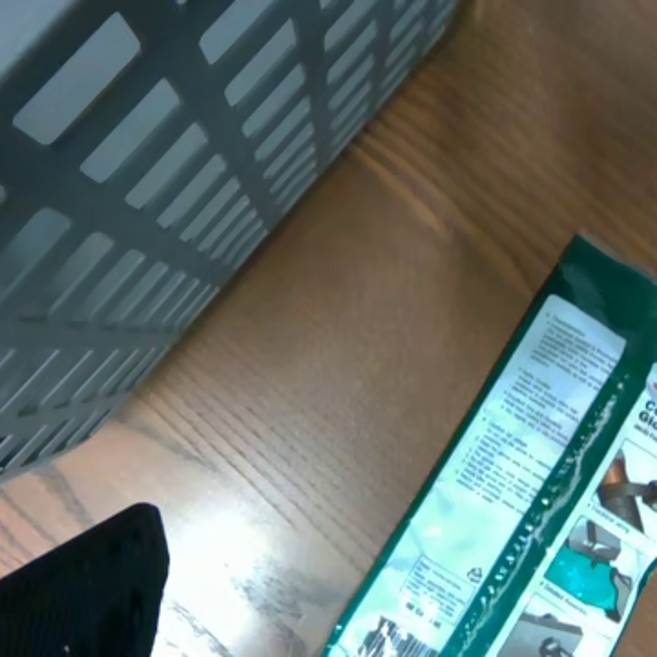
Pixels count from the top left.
The grey basket at (33, 258): nearer than 70 mm to the end effector's fingertips?
Answer:
No
